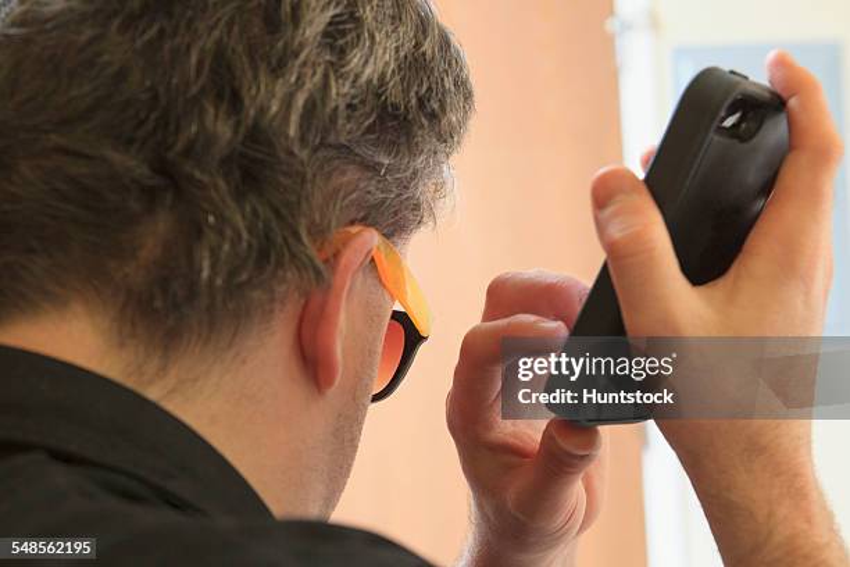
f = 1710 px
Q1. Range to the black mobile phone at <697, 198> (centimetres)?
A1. 56.0

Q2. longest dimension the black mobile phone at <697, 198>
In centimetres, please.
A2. 12.5

